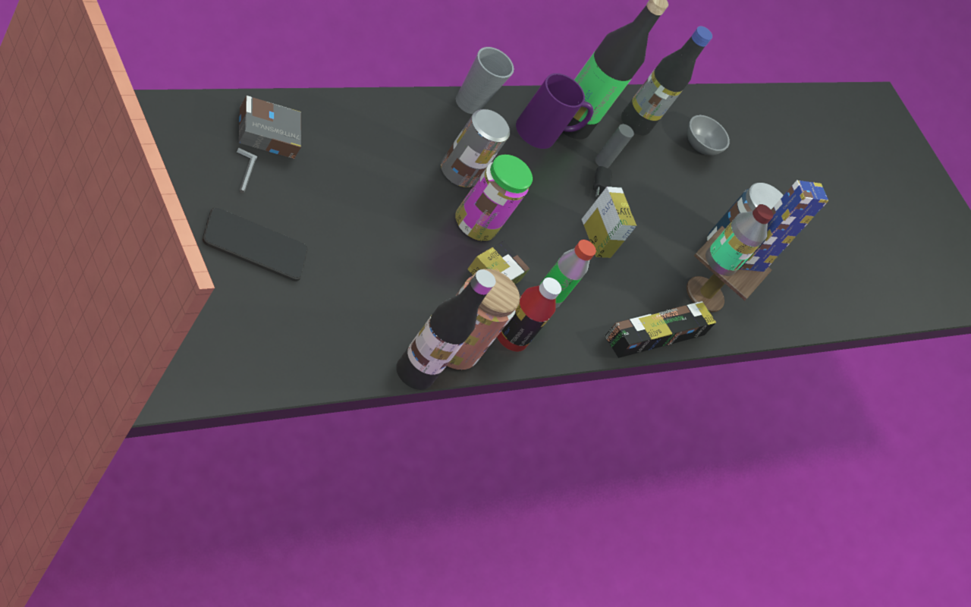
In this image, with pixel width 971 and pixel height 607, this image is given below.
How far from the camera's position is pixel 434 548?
12.083 feet

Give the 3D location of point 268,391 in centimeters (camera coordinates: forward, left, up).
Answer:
(272.1, 29.8, -12.0)

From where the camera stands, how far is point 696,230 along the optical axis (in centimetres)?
335.4

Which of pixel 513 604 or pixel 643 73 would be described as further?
pixel 643 73

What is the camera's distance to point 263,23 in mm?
4340

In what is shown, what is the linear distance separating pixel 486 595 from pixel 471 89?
996 millimetres

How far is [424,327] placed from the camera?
279.1 cm

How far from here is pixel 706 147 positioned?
345.1cm

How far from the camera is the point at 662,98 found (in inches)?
132.77

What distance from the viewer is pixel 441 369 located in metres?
2.821

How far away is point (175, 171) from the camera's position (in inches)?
113.65

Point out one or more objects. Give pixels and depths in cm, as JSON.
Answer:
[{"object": "bottle", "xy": [571, 268], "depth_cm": 300.9}, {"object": "box", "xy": [659, 329], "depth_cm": 310.4}]

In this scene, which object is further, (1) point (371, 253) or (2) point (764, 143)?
(2) point (764, 143)

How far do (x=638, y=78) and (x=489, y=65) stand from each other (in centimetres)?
164.3

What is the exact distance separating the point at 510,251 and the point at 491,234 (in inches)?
1.80

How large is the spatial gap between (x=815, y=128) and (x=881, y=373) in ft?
3.495

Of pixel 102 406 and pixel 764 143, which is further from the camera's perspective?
pixel 764 143

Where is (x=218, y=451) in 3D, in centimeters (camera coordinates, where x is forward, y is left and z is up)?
(359.0, 48.5, -26.8)
